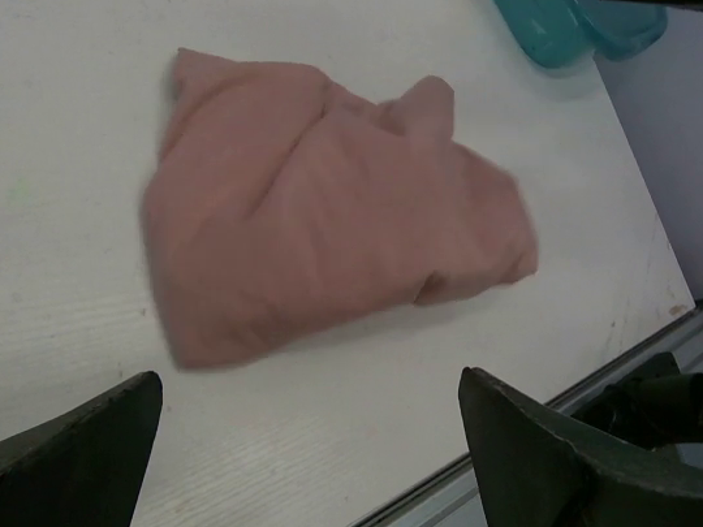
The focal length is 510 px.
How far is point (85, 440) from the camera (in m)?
0.102
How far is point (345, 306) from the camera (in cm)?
28.4
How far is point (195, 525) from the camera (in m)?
0.267
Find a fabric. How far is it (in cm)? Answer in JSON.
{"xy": [309, 206], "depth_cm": 27.3}
